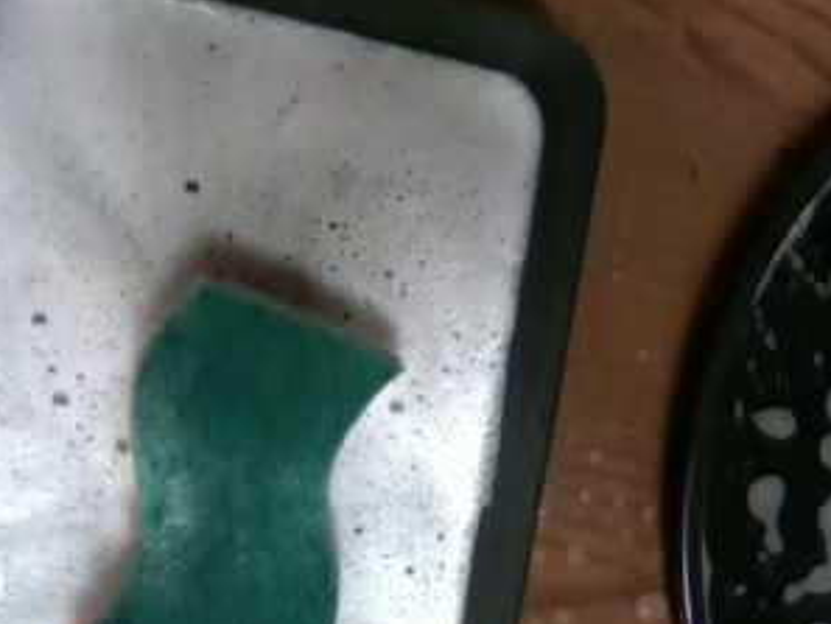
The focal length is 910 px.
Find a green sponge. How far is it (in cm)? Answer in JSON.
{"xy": [242, 496], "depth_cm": 26.0}
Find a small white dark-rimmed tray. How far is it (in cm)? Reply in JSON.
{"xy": [547, 367], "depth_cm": 29.6}
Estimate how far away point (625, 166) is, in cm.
31.3
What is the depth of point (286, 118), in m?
0.275
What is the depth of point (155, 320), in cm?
26.8
